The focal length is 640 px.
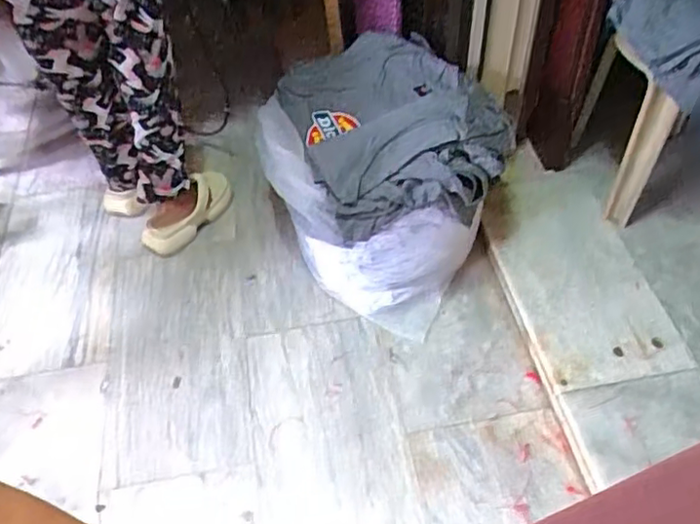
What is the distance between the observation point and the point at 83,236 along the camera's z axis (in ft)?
5.569

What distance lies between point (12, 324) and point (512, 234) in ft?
4.027

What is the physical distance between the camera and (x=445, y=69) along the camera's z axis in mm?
1571

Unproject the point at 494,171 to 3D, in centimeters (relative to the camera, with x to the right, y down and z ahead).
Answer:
(28.9, -18.0, 128.4)

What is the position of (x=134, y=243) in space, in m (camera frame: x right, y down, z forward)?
(-0.560, -0.049, 1.669)

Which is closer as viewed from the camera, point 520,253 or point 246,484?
point 246,484

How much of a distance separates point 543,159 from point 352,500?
41.37 inches

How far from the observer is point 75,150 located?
1.795m

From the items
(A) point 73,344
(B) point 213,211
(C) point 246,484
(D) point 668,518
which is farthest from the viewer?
(B) point 213,211

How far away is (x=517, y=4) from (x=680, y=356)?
0.850 m

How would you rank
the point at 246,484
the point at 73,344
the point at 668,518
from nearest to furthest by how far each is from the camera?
the point at 668,518, the point at 246,484, the point at 73,344

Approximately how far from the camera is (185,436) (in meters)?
1.339

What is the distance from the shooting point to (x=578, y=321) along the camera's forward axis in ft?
4.629

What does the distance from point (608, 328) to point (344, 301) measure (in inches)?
22.71

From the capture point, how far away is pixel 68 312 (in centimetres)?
154.6

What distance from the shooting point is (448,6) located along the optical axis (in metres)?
1.482

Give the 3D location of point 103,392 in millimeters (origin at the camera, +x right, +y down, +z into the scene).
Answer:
(-541, 286, 1413)

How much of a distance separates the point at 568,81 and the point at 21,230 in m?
1.512

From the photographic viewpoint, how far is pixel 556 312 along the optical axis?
4.747ft

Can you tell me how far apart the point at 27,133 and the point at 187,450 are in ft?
3.691

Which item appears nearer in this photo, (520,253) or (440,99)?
(440,99)

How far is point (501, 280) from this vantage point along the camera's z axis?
1.526 meters

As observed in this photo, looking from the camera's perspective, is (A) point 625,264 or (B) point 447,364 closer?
(B) point 447,364
